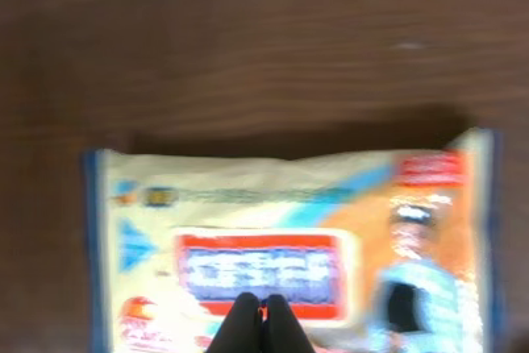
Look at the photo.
how far do I still have to push forward to be even with the packet at x=352, y=231
In cm, please. Just the number.
=> 9.3
Looking at the image, does the packet at x=352, y=231 sit to the right of the end effector? Return a boolean.
=> True
